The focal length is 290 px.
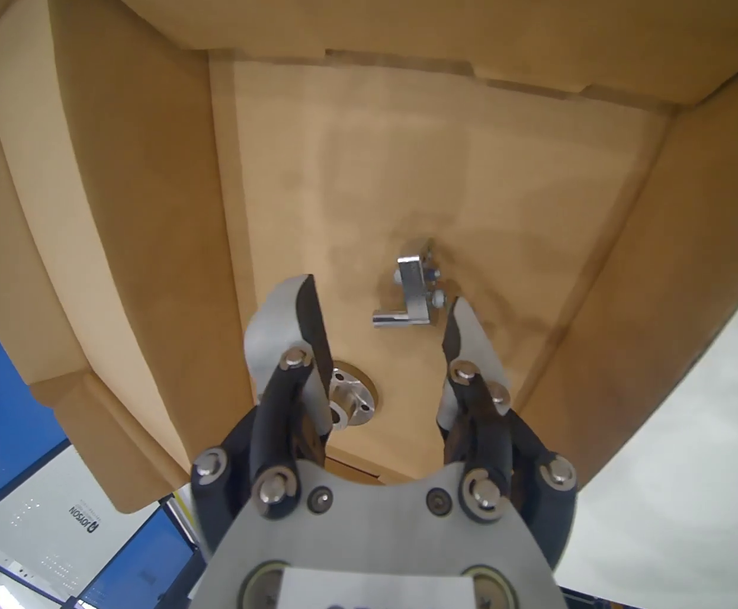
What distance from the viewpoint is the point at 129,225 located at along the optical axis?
0.441ft

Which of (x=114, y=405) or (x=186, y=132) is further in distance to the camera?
(x=114, y=405)

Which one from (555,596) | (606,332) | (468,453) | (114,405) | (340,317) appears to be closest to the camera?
(555,596)

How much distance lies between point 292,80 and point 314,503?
0.17m

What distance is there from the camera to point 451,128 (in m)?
0.12

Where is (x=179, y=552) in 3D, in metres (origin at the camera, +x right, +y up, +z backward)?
(-1.972, -2.575, -2.700)

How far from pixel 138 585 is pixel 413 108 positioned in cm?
407.7

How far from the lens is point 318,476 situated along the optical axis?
64 millimetres

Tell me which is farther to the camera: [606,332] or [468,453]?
[606,332]

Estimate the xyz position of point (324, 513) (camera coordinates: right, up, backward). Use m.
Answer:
(-0.009, -0.043, -0.057)

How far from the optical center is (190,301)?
0.590 feet

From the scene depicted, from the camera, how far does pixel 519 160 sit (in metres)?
0.12

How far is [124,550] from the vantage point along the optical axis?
2.16 metres

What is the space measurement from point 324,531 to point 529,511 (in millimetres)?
47

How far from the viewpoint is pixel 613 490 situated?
0.19 meters

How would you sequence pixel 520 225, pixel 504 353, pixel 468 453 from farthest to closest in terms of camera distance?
pixel 504 353 > pixel 520 225 > pixel 468 453

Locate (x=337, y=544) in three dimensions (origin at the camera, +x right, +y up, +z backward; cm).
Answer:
(-0.6, -4.6, -5.2)

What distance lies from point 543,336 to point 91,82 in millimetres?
234

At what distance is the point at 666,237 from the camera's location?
3.36 inches

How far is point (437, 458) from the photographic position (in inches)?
8.64

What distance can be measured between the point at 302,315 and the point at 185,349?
5.02 inches

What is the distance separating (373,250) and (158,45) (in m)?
0.14

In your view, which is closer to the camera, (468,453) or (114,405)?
(468,453)
